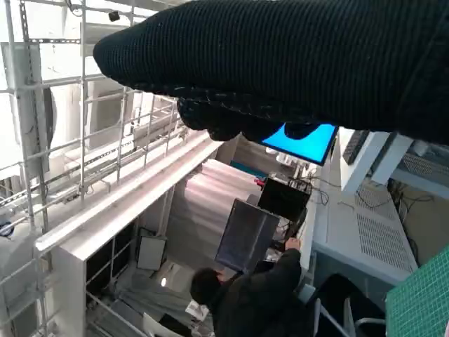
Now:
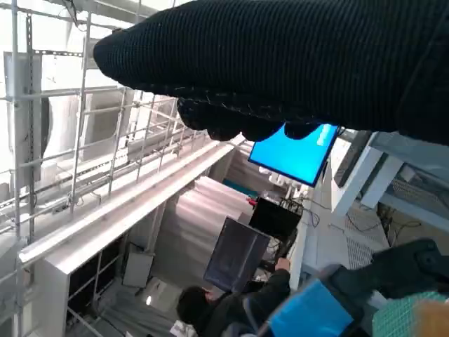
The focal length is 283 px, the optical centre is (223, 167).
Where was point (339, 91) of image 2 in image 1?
on the gripper
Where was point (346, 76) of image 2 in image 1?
on the gripper
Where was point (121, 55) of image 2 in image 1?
on the gripper
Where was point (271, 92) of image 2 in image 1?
on the gripper
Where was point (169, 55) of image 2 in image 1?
on the gripper
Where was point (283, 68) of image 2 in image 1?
on the gripper
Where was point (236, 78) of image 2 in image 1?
on the gripper
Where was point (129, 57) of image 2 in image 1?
on the gripper
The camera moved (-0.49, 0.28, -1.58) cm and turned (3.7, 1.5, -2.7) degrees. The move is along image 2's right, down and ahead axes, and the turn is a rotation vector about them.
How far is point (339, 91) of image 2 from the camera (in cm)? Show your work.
Same point in image 1: it moves with the camera, so can't triangulate
Estimated depth ≈ 5.7 cm
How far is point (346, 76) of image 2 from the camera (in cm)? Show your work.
Same point in image 1: it moves with the camera, so can't triangulate
Estimated depth ≈ 5.5 cm
